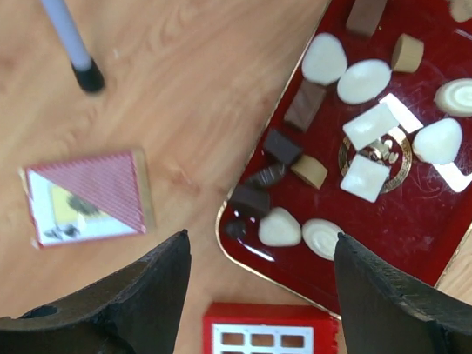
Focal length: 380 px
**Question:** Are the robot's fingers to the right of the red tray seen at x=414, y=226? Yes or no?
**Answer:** No

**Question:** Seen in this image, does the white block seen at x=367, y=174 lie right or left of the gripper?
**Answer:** right

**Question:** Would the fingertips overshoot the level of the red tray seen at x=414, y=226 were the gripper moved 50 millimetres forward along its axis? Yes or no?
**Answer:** No

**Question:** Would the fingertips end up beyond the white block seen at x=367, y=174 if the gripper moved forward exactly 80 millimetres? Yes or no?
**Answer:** No

